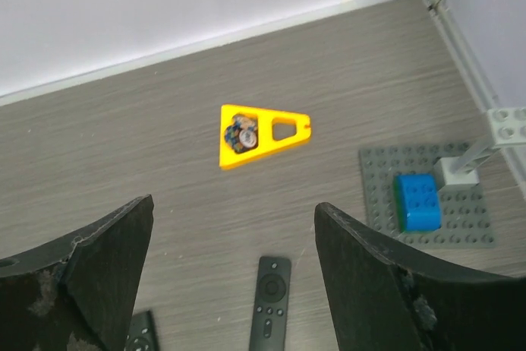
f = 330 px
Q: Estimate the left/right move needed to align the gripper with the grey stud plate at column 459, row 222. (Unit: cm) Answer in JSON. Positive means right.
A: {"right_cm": 25.0}
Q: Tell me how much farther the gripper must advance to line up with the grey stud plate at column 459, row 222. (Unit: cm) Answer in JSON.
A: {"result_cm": 10.5}
